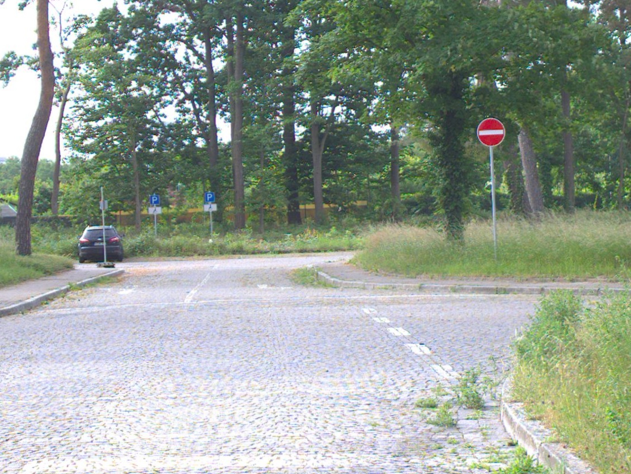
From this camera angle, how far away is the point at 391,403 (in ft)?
50.6

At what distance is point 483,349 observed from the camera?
821 inches

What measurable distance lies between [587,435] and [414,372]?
22.0 feet

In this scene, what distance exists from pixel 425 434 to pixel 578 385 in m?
1.11

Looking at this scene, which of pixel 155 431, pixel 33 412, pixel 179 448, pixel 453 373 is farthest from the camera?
pixel 453 373

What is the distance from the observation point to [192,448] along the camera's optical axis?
12.7 metres

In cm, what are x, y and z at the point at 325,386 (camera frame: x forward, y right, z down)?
(1698, 8, 129)

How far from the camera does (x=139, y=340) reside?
945 inches

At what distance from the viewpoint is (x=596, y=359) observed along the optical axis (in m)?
13.2

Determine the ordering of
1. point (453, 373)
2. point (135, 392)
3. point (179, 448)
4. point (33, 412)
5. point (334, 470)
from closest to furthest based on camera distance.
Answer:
point (334, 470), point (179, 448), point (33, 412), point (135, 392), point (453, 373)

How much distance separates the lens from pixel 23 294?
1603 inches

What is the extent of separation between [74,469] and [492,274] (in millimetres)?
29425

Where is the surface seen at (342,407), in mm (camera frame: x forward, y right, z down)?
(15036, 209, 1313)

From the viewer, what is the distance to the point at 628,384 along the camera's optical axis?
1155 centimetres

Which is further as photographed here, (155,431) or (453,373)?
(453,373)

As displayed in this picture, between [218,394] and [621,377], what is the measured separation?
4.87 metres

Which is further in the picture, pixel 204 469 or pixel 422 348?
pixel 422 348

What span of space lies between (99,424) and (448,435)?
2.62 meters

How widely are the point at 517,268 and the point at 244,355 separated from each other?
2012cm

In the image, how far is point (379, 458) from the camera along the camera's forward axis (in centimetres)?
1218

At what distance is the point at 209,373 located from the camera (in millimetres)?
18466

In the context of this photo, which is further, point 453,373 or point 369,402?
point 453,373

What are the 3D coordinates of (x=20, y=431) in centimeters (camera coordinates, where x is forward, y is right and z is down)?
(1400, -213, 139)
